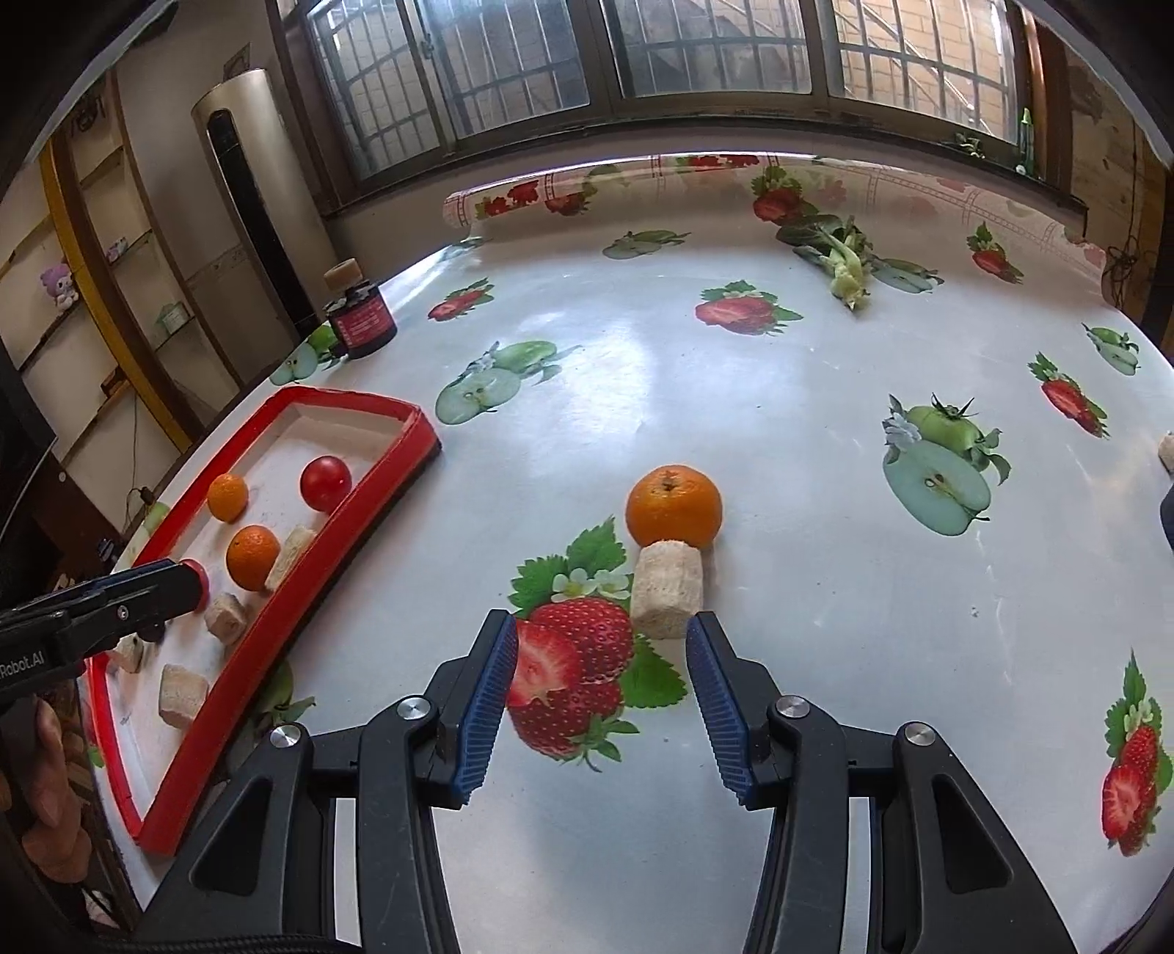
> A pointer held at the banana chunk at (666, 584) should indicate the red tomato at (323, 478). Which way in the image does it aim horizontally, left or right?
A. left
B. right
A
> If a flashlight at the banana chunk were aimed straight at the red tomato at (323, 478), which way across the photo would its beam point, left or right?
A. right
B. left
B
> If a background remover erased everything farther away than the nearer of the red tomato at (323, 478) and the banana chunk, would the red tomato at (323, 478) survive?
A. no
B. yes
A
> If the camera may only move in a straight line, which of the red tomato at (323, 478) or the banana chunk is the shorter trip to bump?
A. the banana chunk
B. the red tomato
A
